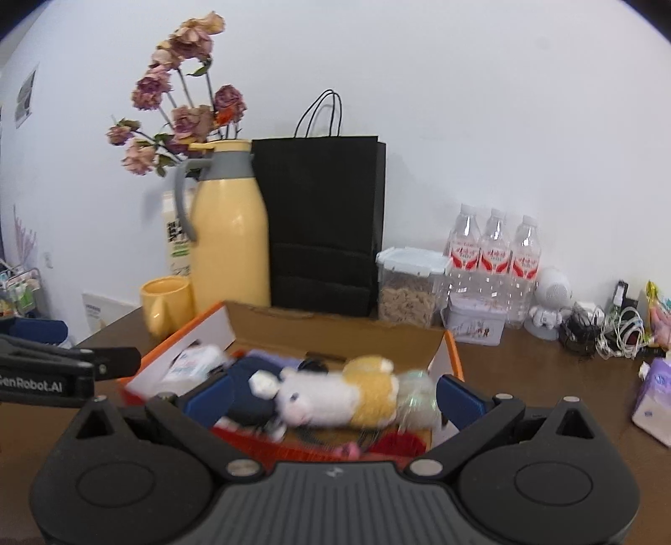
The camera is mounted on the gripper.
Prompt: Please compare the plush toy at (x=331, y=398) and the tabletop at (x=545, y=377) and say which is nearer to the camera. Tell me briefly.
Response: The plush toy, it seems.

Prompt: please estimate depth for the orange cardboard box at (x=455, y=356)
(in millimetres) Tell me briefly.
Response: Approximately 331mm.

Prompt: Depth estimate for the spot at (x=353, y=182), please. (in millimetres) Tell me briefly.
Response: Its depth is about 495mm.

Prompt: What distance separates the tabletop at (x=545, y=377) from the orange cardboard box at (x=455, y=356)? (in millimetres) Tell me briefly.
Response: It comes to 222mm.

